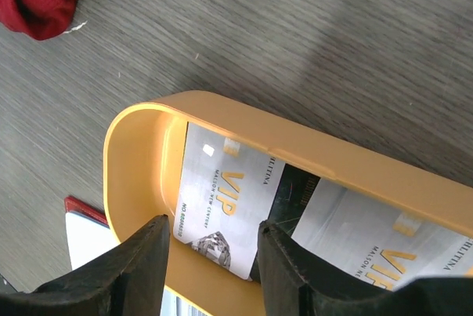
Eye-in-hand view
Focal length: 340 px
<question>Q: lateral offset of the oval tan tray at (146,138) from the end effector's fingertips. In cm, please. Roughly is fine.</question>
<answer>left: 4 cm</answer>
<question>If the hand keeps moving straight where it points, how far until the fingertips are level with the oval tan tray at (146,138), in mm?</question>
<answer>~54 mm</answer>
